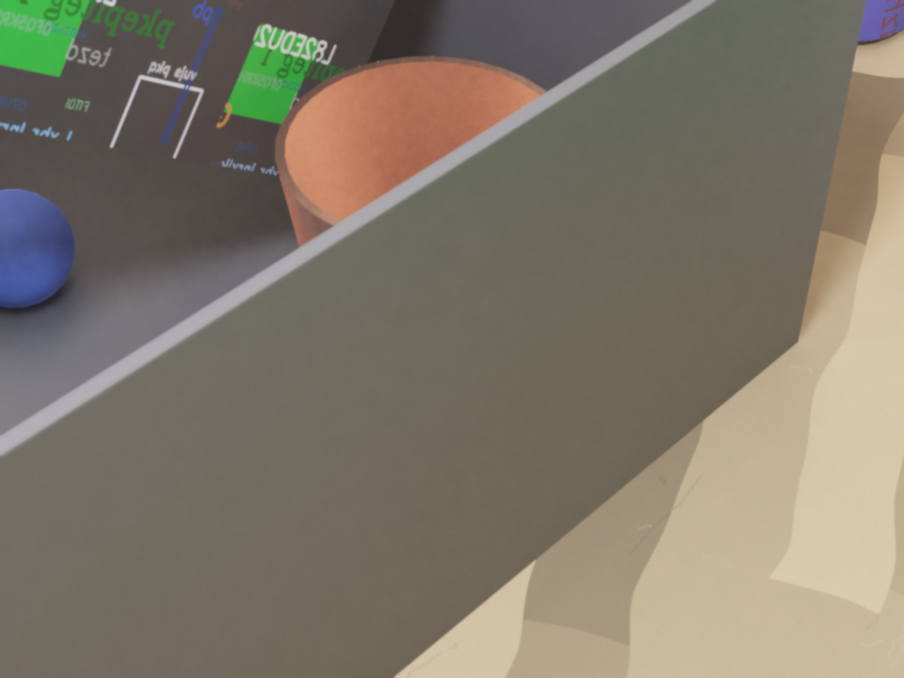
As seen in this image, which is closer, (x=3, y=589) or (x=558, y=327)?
(x=3, y=589)

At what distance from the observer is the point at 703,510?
535 mm

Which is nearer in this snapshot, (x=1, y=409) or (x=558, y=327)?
(x=558, y=327)

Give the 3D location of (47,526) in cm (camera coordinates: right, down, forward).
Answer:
(-8.0, 3.7, 34.3)

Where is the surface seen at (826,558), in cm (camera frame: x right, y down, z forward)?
(11.2, 6.6, 52.2)

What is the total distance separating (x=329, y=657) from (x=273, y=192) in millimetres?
231

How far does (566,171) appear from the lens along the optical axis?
420 millimetres

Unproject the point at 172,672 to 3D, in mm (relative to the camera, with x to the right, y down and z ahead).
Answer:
(-65, 77, 404)

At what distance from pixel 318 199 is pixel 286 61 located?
4.4cm

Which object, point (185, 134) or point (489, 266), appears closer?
point (489, 266)

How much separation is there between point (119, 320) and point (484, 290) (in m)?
0.208

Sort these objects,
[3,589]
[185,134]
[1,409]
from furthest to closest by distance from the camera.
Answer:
[1,409], [185,134], [3,589]

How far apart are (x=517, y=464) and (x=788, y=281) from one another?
0.128 m

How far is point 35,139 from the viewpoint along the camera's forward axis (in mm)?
661

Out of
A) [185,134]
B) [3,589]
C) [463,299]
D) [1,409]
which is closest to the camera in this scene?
[3,589]

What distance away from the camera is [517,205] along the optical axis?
0.412m

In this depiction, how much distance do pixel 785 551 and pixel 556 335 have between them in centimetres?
11.7

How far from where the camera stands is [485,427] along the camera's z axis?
0.456m

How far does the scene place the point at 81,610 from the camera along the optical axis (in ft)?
1.199

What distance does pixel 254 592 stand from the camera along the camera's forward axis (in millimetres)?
413

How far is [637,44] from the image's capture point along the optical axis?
0.418 metres

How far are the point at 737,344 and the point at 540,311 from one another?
126 mm

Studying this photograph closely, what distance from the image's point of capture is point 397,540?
45.2 centimetres
